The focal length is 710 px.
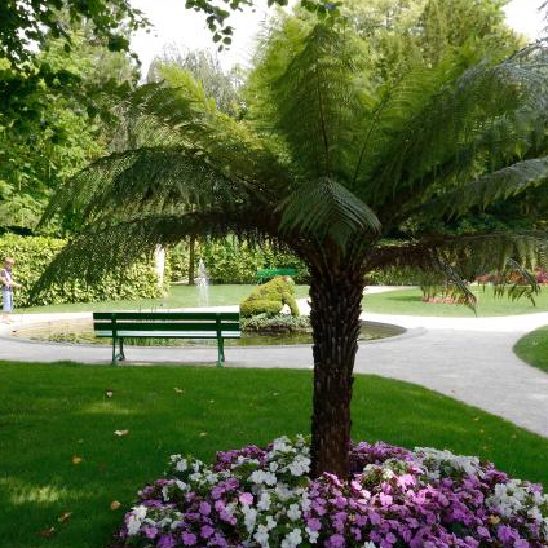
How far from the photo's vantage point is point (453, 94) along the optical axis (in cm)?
338

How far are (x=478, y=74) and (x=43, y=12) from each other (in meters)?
5.92

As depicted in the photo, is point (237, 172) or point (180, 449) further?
point (180, 449)

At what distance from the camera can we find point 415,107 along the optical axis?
11.6 ft

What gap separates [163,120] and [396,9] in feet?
146

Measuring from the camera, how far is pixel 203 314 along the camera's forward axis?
1003 centimetres

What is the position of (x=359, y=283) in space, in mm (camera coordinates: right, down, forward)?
(466, 53, 3854)

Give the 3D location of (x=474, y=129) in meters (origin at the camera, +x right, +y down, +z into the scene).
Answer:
(1.02, -0.73, 3.62)

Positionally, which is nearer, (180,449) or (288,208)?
(288,208)

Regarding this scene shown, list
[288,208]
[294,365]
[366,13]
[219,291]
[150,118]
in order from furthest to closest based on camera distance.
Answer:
[366,13] > [219,291] > [294,365] > [150,118] > [288,208]

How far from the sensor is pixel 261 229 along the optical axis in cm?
384

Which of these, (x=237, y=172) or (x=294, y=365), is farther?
(x=294, y=365)

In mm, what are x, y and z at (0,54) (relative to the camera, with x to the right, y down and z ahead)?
(-3041, -2436, 7838)

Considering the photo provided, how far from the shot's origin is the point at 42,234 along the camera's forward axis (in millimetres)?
25629

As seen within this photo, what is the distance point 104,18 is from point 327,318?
512cm

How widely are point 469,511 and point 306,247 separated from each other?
1.64 meters

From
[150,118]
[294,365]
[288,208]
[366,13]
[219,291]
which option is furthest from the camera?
[366,13]

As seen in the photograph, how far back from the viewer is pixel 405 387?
844cm

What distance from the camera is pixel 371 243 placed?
367 centimetres

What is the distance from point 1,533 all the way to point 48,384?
4.19 m

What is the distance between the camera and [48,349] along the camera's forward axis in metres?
12.1

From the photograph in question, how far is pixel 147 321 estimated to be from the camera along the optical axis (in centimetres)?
1035

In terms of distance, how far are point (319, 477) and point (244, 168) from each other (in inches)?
68.3
